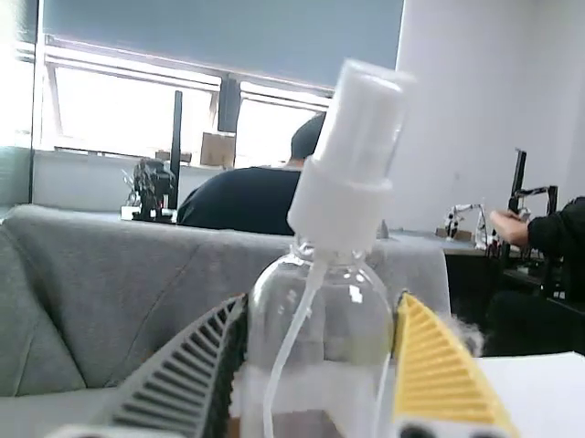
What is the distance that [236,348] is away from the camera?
10.6 cm

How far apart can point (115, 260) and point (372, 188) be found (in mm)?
405

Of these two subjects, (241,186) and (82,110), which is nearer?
(241,186)

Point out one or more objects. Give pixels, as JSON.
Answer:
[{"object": "clear bottle", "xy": [322, 340]}]

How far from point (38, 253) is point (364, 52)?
9.107ft

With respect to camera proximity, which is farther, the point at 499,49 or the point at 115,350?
the point at 499,49

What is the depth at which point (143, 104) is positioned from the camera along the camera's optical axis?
249.7cm

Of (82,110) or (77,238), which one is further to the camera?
(82,110)

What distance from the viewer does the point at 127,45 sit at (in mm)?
2428

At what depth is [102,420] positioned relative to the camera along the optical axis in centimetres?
7.7

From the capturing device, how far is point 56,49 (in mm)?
2331

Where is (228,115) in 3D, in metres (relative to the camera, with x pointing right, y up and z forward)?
(-0.422, 0.676, 2.660)

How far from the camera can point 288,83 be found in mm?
2718

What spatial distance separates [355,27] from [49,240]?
2.783 m

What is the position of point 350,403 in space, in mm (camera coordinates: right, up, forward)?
(15, -49, 110)

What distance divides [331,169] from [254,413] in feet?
0.239

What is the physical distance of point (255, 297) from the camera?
0.116 meters

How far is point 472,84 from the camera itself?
3.022 meters
